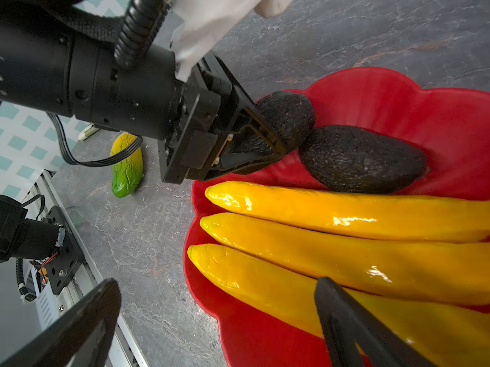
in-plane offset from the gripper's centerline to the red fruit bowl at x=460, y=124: right by 0.174 m, up by 0.052 m
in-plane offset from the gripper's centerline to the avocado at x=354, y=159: right by 0.109 m, up by 0.025 m
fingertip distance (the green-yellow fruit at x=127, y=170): 0.287 m
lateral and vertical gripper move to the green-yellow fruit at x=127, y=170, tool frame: left by 0.143 m, down by 0.056 m
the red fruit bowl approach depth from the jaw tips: 0.082 m
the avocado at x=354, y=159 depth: 0.162 m
